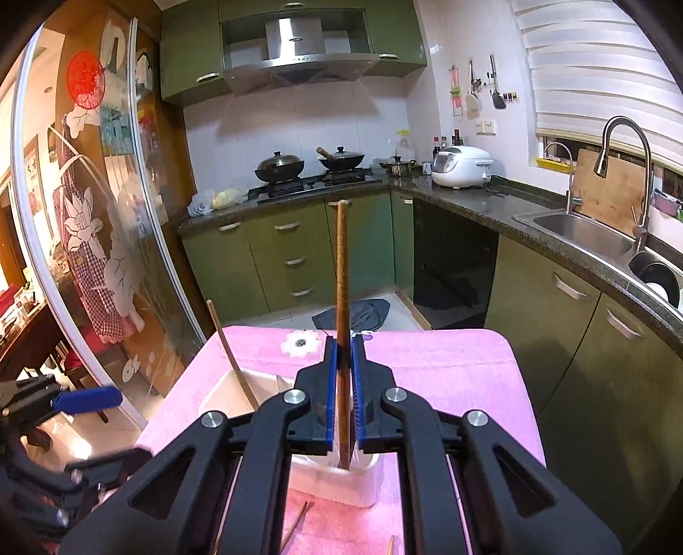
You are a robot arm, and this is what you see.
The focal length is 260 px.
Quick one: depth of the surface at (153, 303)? Approximately 37.7 in.
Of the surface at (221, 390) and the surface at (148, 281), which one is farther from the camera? The surface at (148, 281).
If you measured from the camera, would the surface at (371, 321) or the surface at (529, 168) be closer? The surface at (529, 168).
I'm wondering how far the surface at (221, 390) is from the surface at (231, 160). Approximately 75.1 in.
